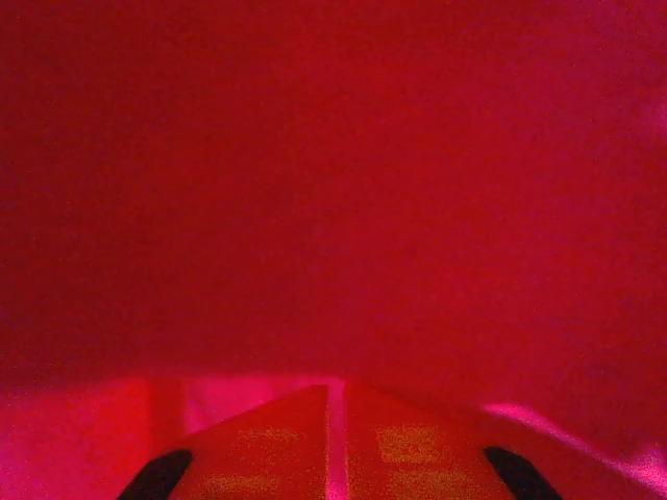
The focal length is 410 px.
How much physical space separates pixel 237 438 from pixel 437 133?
0.088 meters

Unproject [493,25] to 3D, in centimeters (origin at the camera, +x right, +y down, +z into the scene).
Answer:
(4.4, -6.0, 10.7)

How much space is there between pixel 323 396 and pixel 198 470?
30 millimetres

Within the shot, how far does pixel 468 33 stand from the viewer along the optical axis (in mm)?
109

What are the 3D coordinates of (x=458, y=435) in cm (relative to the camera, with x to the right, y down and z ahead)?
(2.1, 3.0, 6.6)

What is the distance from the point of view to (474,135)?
10.7 centimetres

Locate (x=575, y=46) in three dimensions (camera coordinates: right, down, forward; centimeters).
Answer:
(6.1, -5.1, 10.0)

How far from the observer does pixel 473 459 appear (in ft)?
0.194

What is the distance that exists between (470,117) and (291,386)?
0.294 ft

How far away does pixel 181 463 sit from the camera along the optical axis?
0.196 ft

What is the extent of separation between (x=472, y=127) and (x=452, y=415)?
2.97 inches

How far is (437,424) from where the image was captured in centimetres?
7.0

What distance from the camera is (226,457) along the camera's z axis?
63mm

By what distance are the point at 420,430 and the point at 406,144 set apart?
74mm

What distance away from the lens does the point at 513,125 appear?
0.342 ft

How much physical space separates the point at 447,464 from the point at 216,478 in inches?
1.31

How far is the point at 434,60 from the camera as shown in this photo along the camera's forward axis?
4.38 inches

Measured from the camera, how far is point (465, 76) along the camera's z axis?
0.357 ft
